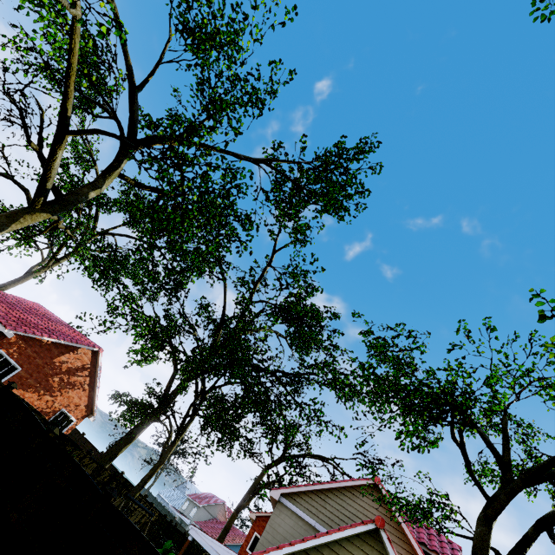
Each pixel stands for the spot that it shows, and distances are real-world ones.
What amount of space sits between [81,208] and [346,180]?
105ft

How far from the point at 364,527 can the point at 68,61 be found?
15.0m

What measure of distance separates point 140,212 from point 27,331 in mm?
13246

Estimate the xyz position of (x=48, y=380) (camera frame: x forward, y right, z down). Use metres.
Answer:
(19.25, -15.91, 7.13)

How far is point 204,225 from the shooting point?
996cm

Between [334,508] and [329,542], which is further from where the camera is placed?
[334,508]

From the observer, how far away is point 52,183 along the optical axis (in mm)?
6367

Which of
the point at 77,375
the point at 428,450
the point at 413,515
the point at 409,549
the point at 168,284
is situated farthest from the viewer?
the point at 77,375

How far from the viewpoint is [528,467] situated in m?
10.8

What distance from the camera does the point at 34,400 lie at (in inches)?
742

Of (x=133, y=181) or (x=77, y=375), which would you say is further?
(x=77, y=375)

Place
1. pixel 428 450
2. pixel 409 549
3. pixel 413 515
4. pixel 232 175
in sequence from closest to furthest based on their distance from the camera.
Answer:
pixel 232 175 → pixel 428 450 → pixel 413 515 → pixel 409 549

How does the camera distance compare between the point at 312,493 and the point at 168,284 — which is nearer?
the point at 312,493

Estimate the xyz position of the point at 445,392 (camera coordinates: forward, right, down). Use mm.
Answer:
(8102, 4899, 3355)

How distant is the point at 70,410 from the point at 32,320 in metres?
7.50

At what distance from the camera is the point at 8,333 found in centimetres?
1628

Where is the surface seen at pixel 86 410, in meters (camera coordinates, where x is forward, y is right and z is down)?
(22.47, -15.48, 10.78)

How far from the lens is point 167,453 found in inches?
659

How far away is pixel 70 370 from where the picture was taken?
2041 centimetres

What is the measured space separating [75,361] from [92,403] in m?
4.72

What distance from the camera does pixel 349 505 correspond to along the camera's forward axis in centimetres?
1390

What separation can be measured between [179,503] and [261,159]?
84.4m

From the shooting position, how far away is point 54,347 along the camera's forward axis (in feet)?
62.2
